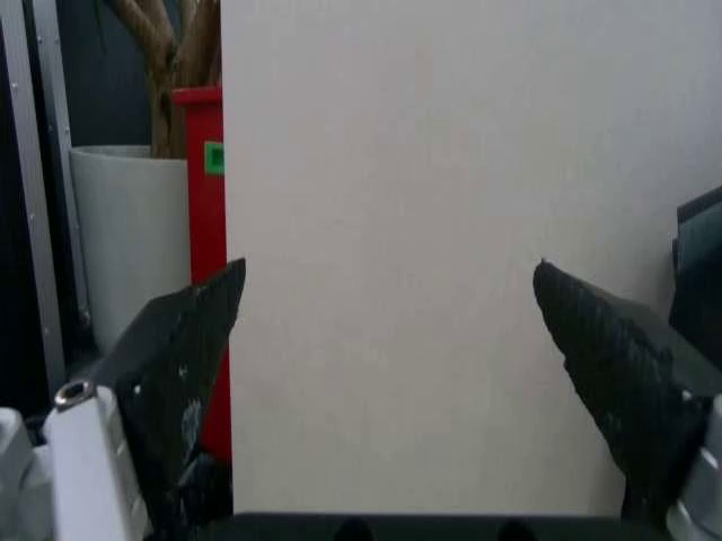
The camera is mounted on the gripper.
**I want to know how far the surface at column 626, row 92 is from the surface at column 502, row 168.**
~11.5 centimetres.

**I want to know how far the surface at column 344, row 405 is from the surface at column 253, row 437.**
~14.5 centimetres.

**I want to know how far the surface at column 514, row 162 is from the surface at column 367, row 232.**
~16.3 centimetres.

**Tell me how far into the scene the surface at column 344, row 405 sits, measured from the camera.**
~46.5 centimetres.

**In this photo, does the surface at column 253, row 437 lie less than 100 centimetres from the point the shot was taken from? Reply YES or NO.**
YES.

